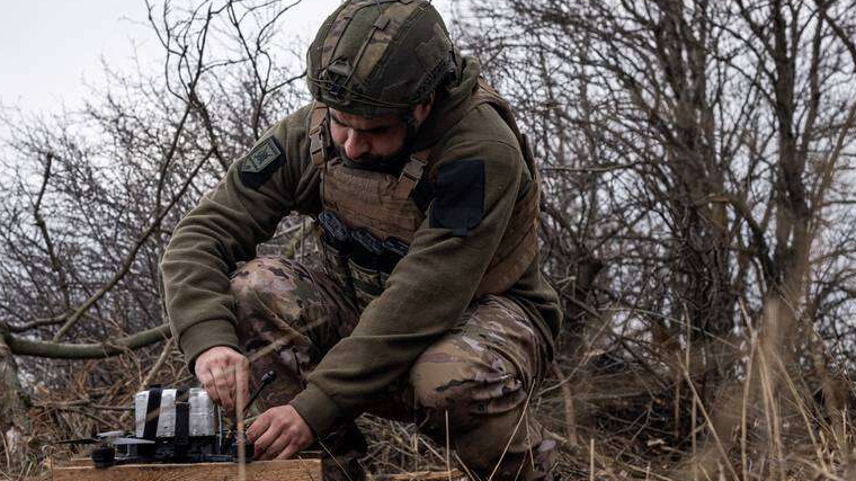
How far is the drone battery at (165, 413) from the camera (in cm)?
321.3
